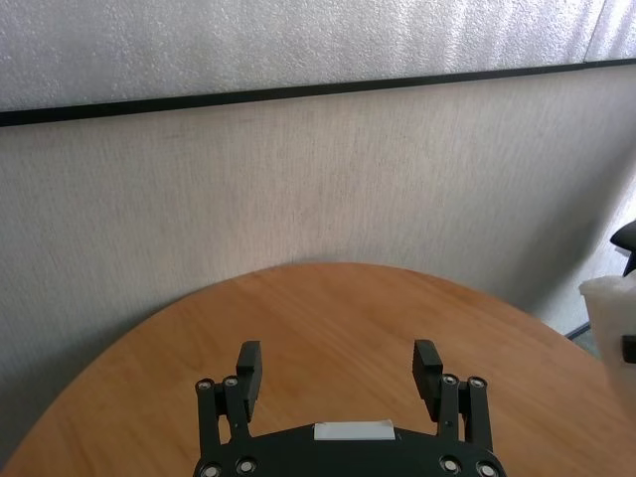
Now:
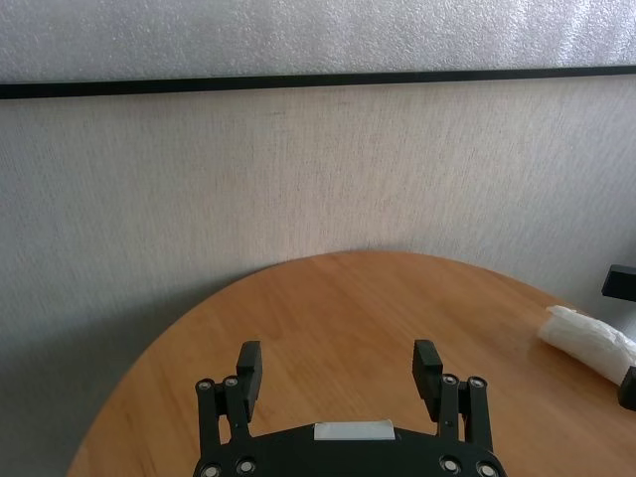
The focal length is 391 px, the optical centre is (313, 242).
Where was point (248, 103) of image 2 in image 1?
[142, 128]
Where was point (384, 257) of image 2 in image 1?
[308, 270]
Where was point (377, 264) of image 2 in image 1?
[301, 278]
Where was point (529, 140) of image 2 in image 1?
[433, 143]
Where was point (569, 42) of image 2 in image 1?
[452, 50]
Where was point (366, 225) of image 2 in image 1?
[287, 239]
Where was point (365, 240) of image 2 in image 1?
[288, 255]
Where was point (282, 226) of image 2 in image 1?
[198, 250]
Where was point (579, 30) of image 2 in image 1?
[459, 39]
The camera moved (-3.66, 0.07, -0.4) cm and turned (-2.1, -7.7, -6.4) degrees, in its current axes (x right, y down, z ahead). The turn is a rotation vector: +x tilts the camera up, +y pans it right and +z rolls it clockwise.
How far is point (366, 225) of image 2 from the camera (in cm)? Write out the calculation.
Match in image 1: (287, 239)
Lens distortion: small
With the camera's turn undone = (287, 239) rotated by (2.1, 7.7, 6.4) degrees = (341, 225)
Disparity in x = 341 - 366 = -25 px
Pixels from centre = 341 - 313 = 28 px
Depth = (focal length * move right - pixels from centre * move ahead) / disparity = (391 * (-3.66) - 28 * (-0.4)) / (-25) = (-1431.06 - (-11.2)) / (-25) = -1419.86 / (-25) = 56.8 cm
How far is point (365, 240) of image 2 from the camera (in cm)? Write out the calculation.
Match in image 1: (288, 255)
Lens distortion: small
With the camera's turn undone = (288, 255) rotated by (2.1, 7.7, 6.4) degrees = (340, 241)
Disparity in x = 340 - 365 = -25 px
Pixels from centre = 340 - 313 = 27 px
Depth = (focal length * move right - pixels from centre * move ahead) / disparity = (391 * (-3.66) - 27 * (-0.4)) / (-25) = (-1431.06 - (-10.8)) / (-25) = -1420.26 / (-25) = 56.8 cm
